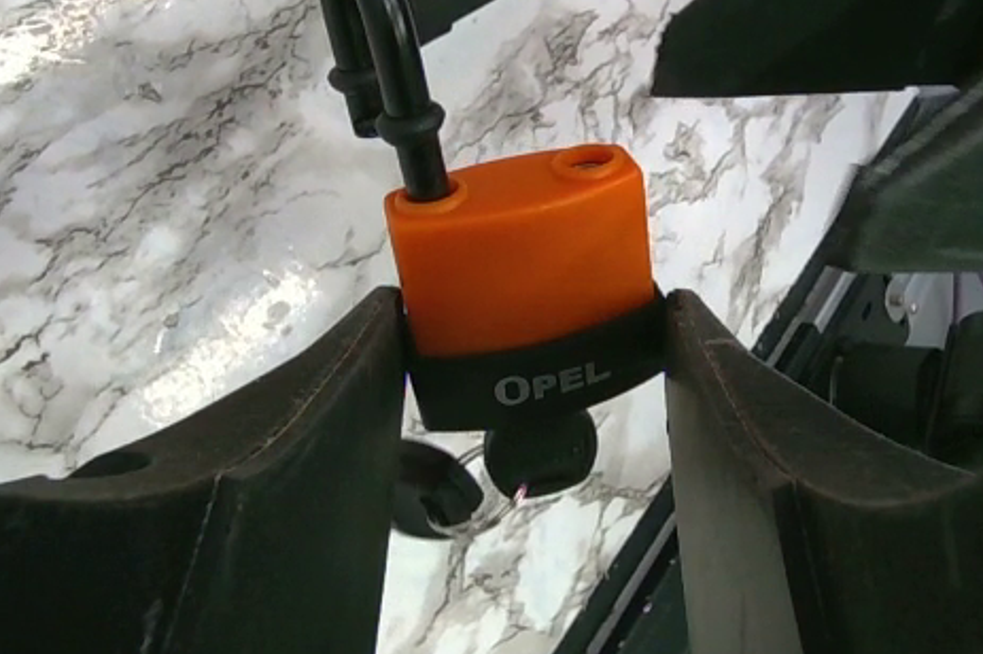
What depth would a depth sensor at the camera report for the smaller black padlock near <542, 457>?
A: 21.0 centimeters
B: 30.5 centimeters
C: 14.5 centimeters
Answer: C
Give your best guess for how wide the smaller black padlock near <542, 457> is.
Answer: 2.0 centimeters
